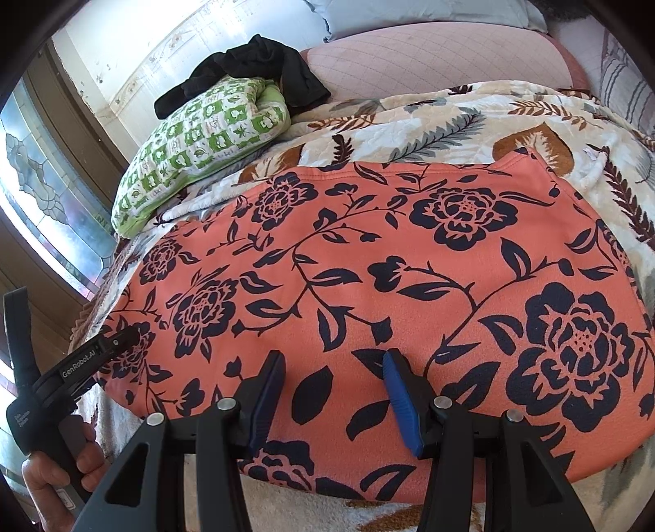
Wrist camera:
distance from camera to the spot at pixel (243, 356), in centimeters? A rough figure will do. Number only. 14
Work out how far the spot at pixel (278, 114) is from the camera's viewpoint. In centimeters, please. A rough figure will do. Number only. 38
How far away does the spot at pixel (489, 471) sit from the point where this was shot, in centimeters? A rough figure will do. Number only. 5
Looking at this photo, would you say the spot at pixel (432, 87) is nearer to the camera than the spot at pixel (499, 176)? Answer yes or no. No.
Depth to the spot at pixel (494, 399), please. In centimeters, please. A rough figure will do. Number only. 8
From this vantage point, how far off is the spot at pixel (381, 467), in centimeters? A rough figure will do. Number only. 8
